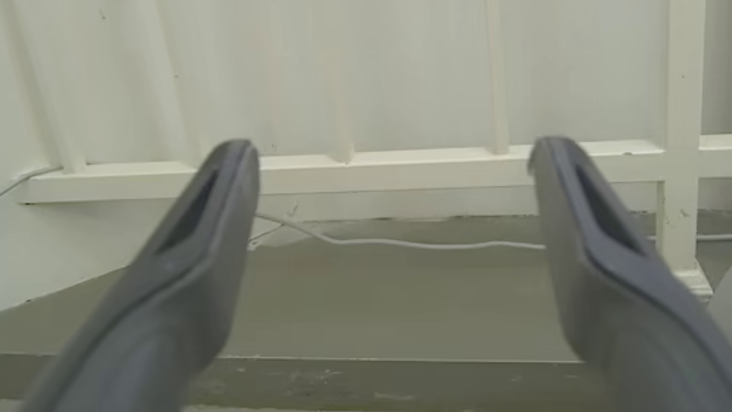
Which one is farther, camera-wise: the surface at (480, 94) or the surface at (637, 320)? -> the surface at (480, 94)
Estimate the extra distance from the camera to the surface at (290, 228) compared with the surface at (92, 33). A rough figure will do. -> 18 cm
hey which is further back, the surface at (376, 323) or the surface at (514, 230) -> the surface at (514, 230)
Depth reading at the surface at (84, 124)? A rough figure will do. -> 97 cm
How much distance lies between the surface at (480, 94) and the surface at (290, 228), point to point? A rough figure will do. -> 36 cm
